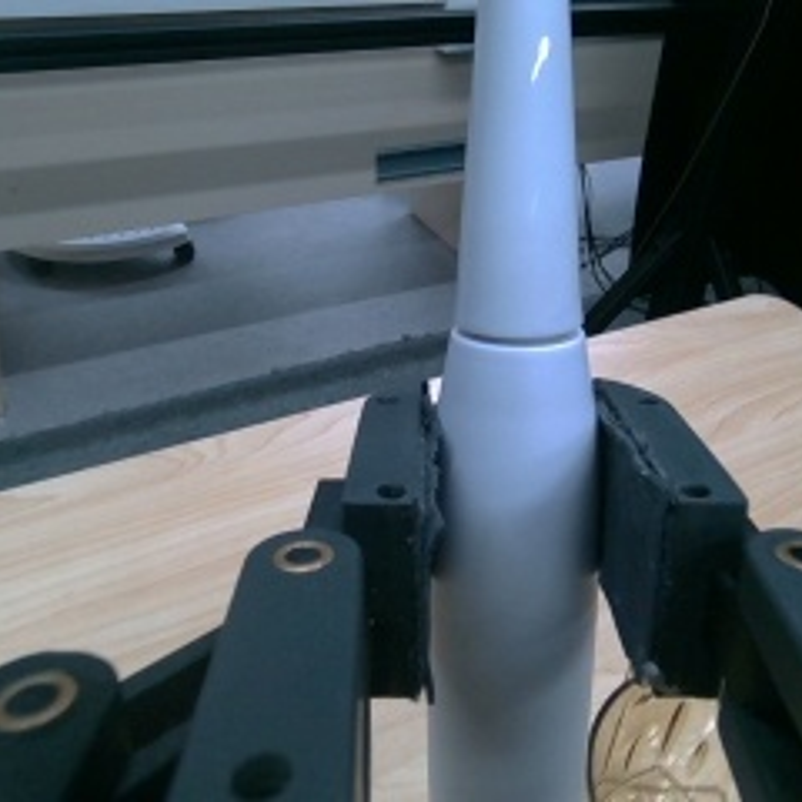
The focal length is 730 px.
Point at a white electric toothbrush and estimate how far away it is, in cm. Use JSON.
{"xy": [516, 583], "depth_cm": 9.7}
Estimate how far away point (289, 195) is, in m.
1.355
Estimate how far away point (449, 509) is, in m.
0.098
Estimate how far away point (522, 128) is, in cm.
8.7
